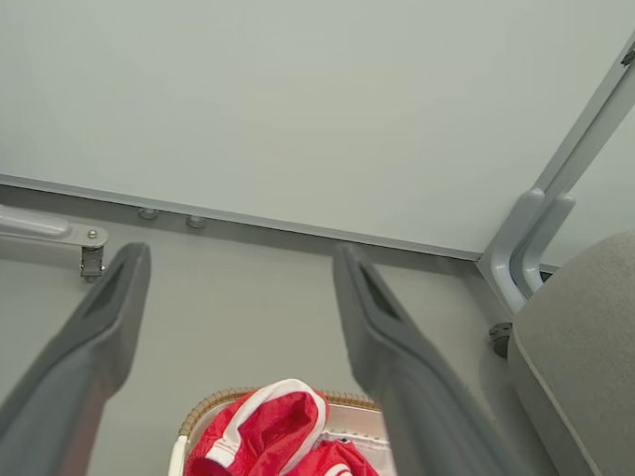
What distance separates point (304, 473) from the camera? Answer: about 17 in
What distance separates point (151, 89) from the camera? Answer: about 27 in
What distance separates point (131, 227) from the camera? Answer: about 34 in
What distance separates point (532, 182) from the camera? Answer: about 36 in
